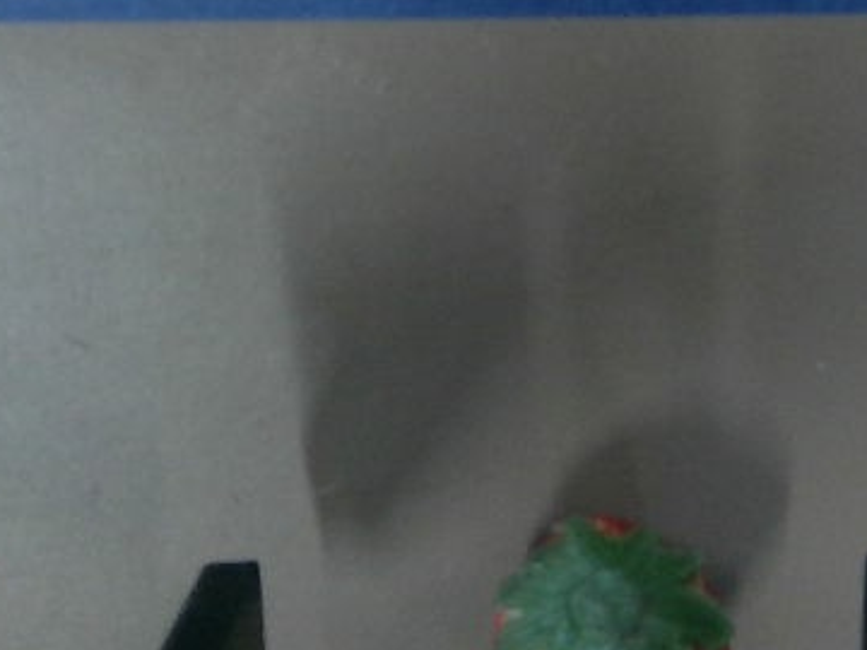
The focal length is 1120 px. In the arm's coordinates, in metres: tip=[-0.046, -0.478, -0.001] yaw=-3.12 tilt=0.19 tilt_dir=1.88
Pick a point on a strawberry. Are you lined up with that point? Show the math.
Strawberry: at (610, 624)
Where the gripper would land: (557, 596)
Error right in the picture ≈ 0.005 m
Error up in the picture ≈ 0.005 m, ignoring height (the point only appears below the landing spot because of the viewpoint)
Picture right, in the arm's axes = (cos(yaw), sin(yaw)) = (cos(-3.12), sin(-3.12)) = (-1.000, -0.022)
Picture up, in the arm's axes = (-sin(yaw), cos(yaw)) = (0.022, -1.000)
Move = error right × picture right + error up × picture up = 0.005 × (-1.000, -0.022) + 0.005 × (0.022, -1.000) = (-0.005, -0.005) m
New position = tip + move = (-0.046, -0.478) + (-0.005, -0.005) = (-0.051, -0.483) m
Length of the move = √((-0.005)² + (-0.005)²) = 0.007 m
Lined up (within 0.02 m)? 0.007 < 0.02, so yes
